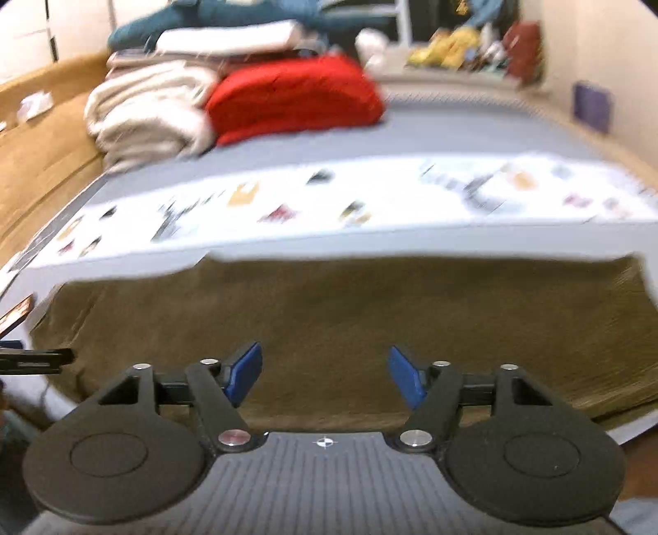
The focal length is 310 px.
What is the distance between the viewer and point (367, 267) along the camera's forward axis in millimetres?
353

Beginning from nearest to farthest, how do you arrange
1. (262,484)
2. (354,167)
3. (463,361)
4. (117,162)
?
(262,484) → (463,361) → (354,167) → (117,162)

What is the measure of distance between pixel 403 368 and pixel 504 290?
261 mm

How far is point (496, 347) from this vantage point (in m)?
0.258

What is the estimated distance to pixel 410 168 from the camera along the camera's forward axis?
0.578m

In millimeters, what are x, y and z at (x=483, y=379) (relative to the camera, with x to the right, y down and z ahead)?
(46, 30, 83)

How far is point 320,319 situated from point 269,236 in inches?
8.01

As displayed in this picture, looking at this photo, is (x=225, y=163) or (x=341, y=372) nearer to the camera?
(x=341, y=372)

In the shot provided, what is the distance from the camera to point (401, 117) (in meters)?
0.895

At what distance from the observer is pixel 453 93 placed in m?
1.137

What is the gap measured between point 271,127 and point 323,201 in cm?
47.9

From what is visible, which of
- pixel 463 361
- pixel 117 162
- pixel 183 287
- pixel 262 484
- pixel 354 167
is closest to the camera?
pixel 262 484

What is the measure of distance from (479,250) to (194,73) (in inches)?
38.32

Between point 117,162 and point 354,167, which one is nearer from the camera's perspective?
point 354,167

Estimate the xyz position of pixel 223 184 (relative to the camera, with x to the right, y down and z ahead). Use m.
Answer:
(-0.254, -0.221, 0.644)

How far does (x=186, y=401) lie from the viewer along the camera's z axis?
0.080 metres

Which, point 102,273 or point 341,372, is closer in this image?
point 341,372

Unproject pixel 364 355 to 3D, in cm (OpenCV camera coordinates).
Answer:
(2.7, 6.6, 26.6)

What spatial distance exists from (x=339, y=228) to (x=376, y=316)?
0.186 meters

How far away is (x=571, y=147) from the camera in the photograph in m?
0.670

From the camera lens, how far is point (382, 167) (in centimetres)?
59.6

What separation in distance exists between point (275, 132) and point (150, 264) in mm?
597

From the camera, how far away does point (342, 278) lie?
1.128ft
